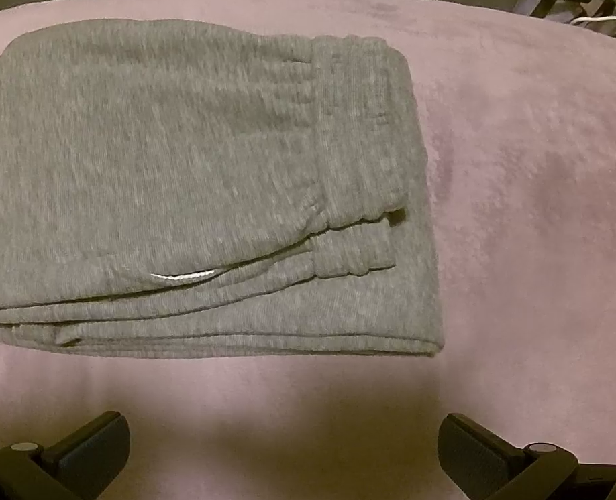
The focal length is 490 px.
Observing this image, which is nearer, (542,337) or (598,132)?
(542,337)

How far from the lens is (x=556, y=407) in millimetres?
295

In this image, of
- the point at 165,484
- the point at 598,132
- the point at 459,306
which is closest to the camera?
the point at 165,484

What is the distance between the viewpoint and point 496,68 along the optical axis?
44.8cm

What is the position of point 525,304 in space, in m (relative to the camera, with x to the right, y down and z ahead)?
(0.154, 0.036, 0.327)

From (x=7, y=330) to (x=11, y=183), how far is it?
0.10 metres

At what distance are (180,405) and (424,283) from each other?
165mm

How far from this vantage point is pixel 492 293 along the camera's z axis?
0.33 metres

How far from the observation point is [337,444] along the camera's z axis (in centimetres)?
27.7

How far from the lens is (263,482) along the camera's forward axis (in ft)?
0.86

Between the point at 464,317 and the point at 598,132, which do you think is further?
the point at 598,132

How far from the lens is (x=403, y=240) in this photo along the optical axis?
0.31 m

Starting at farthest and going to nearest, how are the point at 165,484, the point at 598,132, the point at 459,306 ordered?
the point at 598,132, the point at 459,306, the point at 165,484

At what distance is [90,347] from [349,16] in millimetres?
405

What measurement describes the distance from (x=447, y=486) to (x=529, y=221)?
0.678ft

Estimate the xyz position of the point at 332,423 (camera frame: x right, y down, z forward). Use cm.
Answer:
(1.5, 10.3, 28.3)

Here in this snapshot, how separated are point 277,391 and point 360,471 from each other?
0.07 meters

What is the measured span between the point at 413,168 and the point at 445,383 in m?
0.14

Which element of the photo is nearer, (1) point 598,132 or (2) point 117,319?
(2) point 117,319

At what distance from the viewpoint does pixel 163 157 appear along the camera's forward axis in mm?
311

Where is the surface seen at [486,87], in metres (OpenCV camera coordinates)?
(0.168, -0.154, 0.429)

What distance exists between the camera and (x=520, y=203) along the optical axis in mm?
366

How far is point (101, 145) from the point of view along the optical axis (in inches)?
11.98
